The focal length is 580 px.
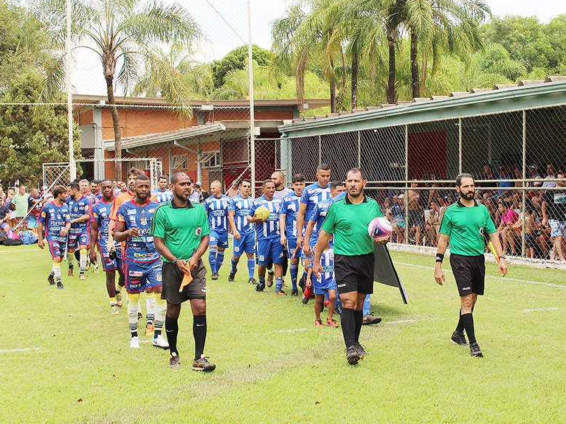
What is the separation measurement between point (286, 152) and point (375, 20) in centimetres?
693

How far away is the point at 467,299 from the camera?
5.97 m

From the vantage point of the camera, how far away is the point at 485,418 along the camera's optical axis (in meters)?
4.25

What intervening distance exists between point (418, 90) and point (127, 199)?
18.9 meters

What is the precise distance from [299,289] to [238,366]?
15.4ft

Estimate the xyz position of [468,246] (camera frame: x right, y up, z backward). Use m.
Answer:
(1.94, -0.36, -6.03)

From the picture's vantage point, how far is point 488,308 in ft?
26.3

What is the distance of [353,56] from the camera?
79.1 ft

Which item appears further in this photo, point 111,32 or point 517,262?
point 111,32

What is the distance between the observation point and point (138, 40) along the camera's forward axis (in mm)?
21526

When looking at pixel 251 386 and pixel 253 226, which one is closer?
pixel 251 386

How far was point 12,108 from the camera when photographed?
94.1ft

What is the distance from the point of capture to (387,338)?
6.58 meters

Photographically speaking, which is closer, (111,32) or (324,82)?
(111,32)

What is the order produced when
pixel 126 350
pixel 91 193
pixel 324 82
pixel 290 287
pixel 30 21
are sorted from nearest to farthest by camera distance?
pixel 126 350 → pixel 290 287 → pixel 91 193 → pixel 30 21 → pixel 324 82

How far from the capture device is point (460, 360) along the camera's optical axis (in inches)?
224

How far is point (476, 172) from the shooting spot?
17.6m

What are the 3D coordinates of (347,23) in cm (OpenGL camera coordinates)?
(254, 747, -2283)

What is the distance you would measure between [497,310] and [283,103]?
64.9ft

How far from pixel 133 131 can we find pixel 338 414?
93.5ft

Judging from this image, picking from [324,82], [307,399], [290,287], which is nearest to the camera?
[307,399]

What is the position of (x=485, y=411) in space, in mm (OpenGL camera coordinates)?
(1541, -1519, -4387)

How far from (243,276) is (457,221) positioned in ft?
20.8
